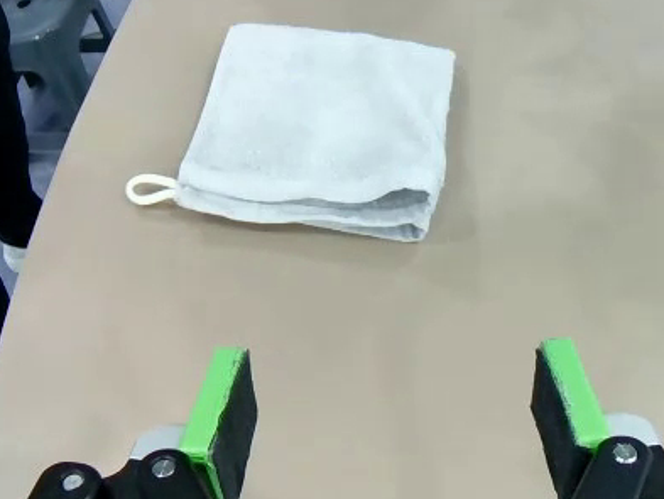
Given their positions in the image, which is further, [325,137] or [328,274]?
[325,137]

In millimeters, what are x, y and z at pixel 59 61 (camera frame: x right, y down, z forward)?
(-599, -393, 1201)

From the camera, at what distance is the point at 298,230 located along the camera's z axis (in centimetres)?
40.9

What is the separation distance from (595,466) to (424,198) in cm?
33.1

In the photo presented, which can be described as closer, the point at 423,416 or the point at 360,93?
the point at 423,416

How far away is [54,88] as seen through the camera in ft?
4.124

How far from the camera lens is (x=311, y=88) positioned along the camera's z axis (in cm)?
46.1

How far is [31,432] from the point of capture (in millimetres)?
339

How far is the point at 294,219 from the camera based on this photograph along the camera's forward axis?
406 mm

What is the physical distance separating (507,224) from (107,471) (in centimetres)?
30.6

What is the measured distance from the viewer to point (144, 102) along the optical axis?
1.499ft

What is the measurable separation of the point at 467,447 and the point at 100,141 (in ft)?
1.101

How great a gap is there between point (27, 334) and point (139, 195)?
0.125m

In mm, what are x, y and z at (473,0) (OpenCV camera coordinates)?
(128, -228, 519)

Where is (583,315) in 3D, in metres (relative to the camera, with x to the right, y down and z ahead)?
(0.166, 0.046, 0.381)

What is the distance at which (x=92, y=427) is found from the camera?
0.343 meters

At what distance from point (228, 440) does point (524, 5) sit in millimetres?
521

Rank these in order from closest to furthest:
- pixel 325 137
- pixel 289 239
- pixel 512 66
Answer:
pixel 289 239 → pixel 325 137 → pixel 512 66

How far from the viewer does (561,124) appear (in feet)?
1.496

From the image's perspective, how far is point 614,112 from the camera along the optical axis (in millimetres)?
464

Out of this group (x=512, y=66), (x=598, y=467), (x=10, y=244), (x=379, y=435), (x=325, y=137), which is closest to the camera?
(x=598, y=467)

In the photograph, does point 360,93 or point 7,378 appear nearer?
point 7,378

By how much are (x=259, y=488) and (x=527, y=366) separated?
179 mm
